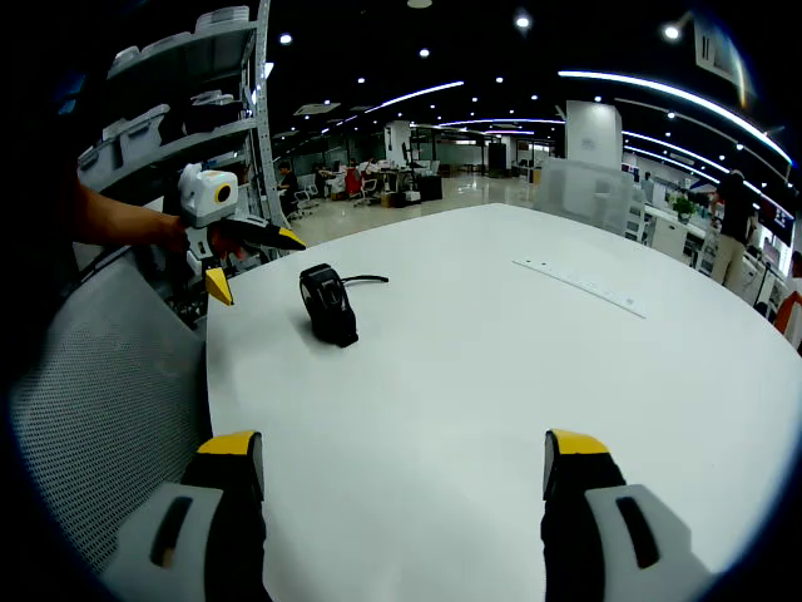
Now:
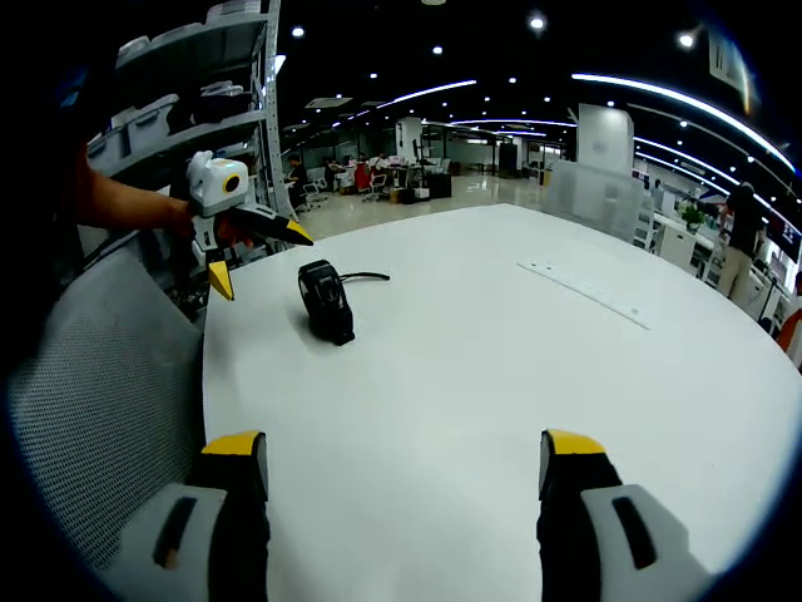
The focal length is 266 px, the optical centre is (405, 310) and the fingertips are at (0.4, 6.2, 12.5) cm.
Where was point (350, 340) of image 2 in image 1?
[353, 341]
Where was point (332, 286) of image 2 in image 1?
[335, 289]
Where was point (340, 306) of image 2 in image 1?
[342, 309]
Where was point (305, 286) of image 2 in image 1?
[307, 290]
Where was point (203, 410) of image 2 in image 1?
[210, 418]
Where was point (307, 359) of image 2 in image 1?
[310, 361]
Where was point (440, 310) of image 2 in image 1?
[440, 309]
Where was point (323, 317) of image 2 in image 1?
[326, 320]
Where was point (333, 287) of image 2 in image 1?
[336, 290]
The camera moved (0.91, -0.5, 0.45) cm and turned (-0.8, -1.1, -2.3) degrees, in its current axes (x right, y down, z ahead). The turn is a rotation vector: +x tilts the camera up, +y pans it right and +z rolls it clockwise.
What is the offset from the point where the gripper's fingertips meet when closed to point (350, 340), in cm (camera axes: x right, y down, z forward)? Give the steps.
Same point in image 1: (353, 341)
Lens distortion: small
Corrected for the turn = (353, 341) rotated by (0.8, 1.1, 2.3) degrees = (357, 335)
Disparity in x = 357 - 350 = 7 px, too small to triangulate
Depth ≈ 32.3 cm
Right of the camera ≈ -6.9 cm
Down from the camera ≈ 3.7 cm
From the fingertips = (right, down, depth) - fingertips = (-6.9, 3.7, 32.3) - (0.4, 6.2, 12.5) = (-7.3, -2.5, 19.8) cm
Between the fingers? no
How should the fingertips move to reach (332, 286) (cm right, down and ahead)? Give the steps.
Same point in image 1: (335, 289)
Lens distortion: small
Corrected for the turn = (335, 289) rotated by (0.8, 1.1, 2.3) degrees = (341, 283)
Disparity in x = 341 - 332 = 9 px, too small to triangulate
Depth ≈ 31.2 cm
Right of the camera ≈ -8.8 cm
Down from the camera ≈ -2.9 cm
From the fingertips = (right, down, depth) - fingertips = (-8.8, -2.9, 31.2) - (0.4, 6.2, 12.5) = (-9.2, -9.1, 18.7) cm
Between the fingers? no
